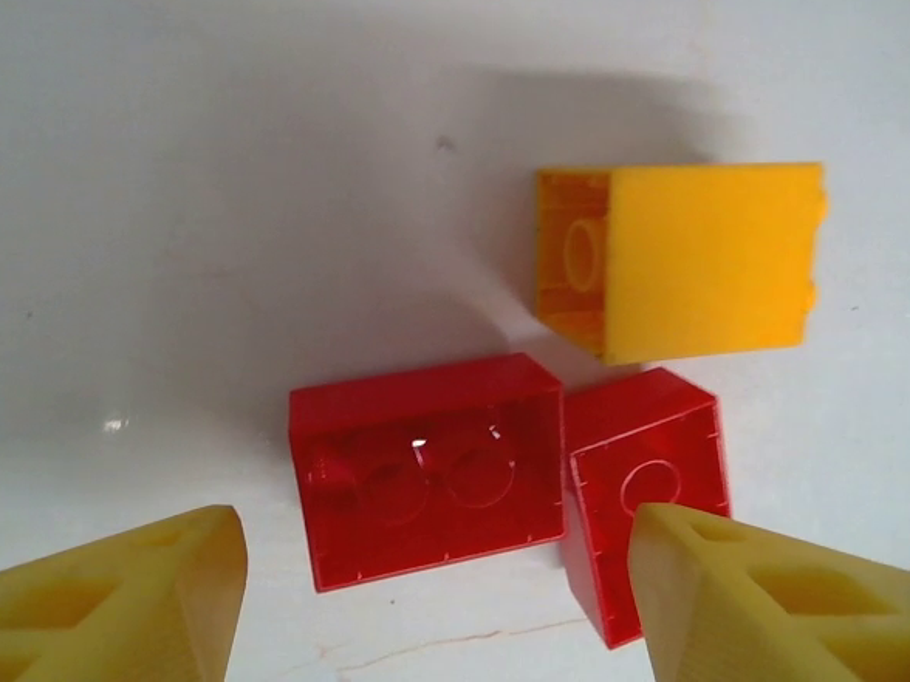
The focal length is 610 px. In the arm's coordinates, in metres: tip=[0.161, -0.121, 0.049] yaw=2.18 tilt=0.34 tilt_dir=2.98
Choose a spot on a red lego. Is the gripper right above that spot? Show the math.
Red lego: at (431, 466)
Going straight down, the gripper lands at: (417, 492)
Gap right in the image ≈ 0.003 m
Gap up in the image ≈ 0.005 m
Image right, in the arm's axes = (cos(yaw), sin(yaw)) = (cos(2.18), sin(2.18)) = (-0.572, 0.820)
Image up, in the arm's axes = (-sin(yaw), cos(yaw)) = (-0.820, -0.572)
Move = gap right × image right + gap up × image up = 0.003 × (-0.572, 0.820) + 0.005 × (-0.820, -0.572) = (-0.006, 0.000) m
Target = tip + move = (0.161, -0.121) + (-0.006, 0.000) = (0.155, -0.121) m
Distance to move = √((-0.006)² + 0.000²) = 0.006 m
Lined up (within 0.02 m)? 0.006 < 0.02, so yes
